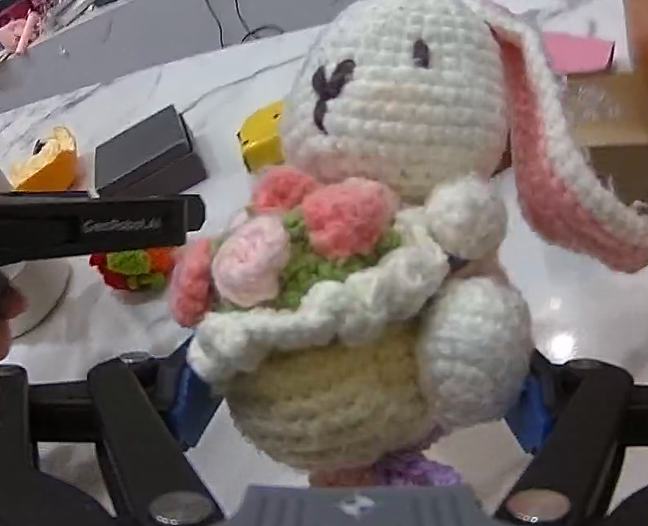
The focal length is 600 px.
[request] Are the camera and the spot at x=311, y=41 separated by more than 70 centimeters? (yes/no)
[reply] no
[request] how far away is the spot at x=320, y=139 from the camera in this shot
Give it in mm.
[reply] 111 millimeters
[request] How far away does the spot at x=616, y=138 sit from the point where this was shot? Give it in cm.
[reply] 24 centimeters
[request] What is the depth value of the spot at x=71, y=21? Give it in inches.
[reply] 59 inches
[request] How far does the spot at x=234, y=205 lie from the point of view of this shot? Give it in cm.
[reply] 37 centimeters
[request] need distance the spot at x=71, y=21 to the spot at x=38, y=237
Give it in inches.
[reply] 62 inches
